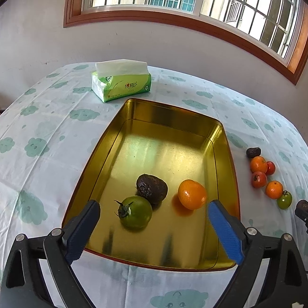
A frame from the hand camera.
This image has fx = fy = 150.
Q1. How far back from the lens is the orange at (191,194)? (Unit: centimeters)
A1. Depth: 16.5 cm.

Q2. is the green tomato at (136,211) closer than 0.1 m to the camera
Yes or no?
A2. No.

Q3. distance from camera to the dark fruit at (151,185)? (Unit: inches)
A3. Around 6.4 in.

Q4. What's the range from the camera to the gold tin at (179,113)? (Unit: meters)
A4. Around 0.253 m.

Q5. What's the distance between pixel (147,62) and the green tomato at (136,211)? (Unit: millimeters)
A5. Best guess: 806 mm.

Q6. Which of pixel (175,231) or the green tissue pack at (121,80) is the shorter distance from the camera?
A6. It looks like pixel (175,231) is nearer.

